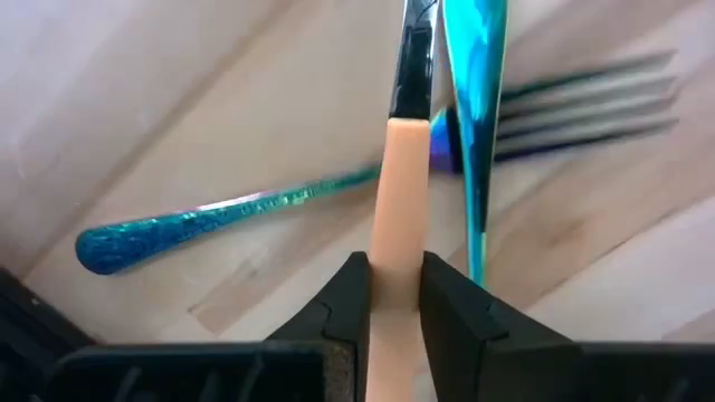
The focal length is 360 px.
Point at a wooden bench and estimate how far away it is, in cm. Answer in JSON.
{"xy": [168, 101], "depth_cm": 12.5}
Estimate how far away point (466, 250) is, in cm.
13.7
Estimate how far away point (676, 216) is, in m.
0.128
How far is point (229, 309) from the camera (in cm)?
15.2
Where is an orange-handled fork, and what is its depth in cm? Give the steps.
Position in the image: (399, 233)
Endpoints: (376, 199), (427, 202)
Size in the image = √((427 - 376)² + (202 - 199)²) = 51 px
True size ≈ 1.3 cm
Depth = focal length × true size / size in the image = 360 × 1.3 / 51 = 9.2 cm
